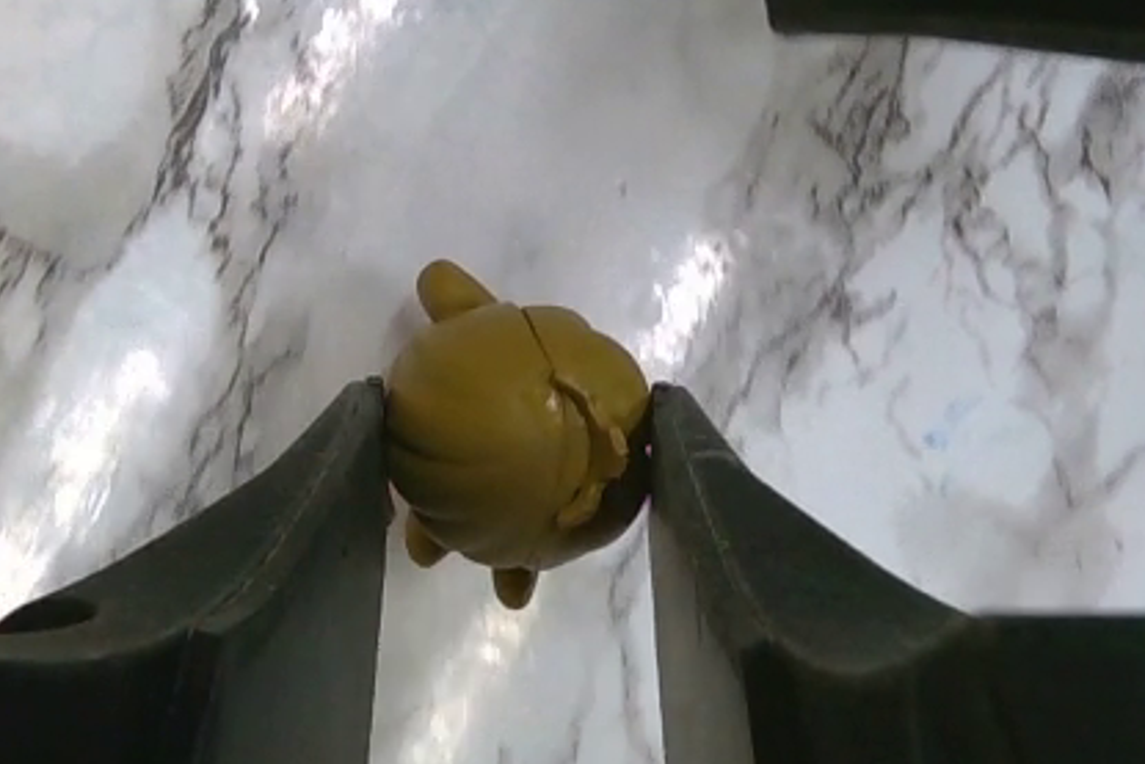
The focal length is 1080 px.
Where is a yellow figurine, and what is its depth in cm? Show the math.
Location: (517, 406)
Edges: (465, 557), (562, 310)
Apparent size = √((562 − 465)² + (557 − 310)²) = 265 px
Real size ≈ 3.4 cm
Depth = focal length × real size ÷ apparent size = 1080 × 3.4 ÷ 265 = 13.9 cm
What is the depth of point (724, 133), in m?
0.202
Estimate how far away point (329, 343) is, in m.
0.186
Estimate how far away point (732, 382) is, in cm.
20.4
